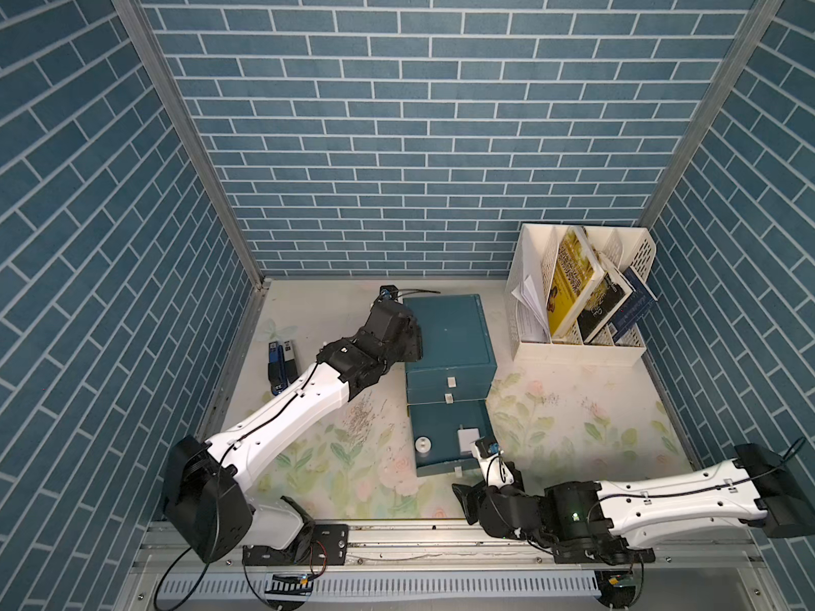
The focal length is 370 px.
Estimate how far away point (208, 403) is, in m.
1.00
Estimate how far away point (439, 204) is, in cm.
105.7
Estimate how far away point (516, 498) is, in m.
0.53
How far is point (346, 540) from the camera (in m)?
0.75
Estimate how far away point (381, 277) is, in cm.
127.9
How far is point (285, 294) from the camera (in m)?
1.22
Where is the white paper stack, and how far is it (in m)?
(524, 290), 0.854 m
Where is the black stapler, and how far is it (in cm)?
(288, 345), 102.7 cm
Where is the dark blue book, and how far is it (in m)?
(642, 297), 0.975 m
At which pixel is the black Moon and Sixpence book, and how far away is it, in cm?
(605, 300), 97.3 cm
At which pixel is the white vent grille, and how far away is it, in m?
(195, 586), 0.348 m
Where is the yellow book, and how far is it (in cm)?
(579, 270), 93.4 cm
